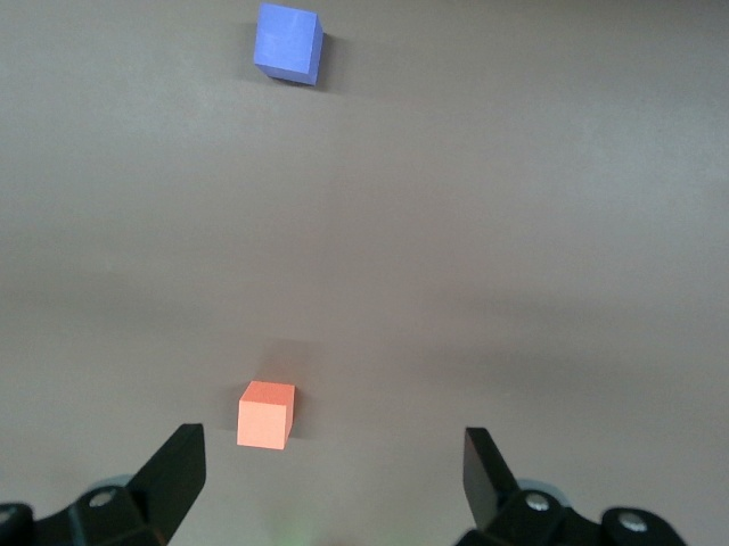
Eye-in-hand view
**Sliding a ruler held flat across the picture from its top edge downward, which of the blue block at x=289, y=34 or the orange block at x=267, y=403 does the ruler reach first?**
the blue block

**Turn the image a quarter turn counterclockwise. Which of the blue block at x=289, y=34 or the orange block at x=267, y=403 would then be further left?**
the blue block

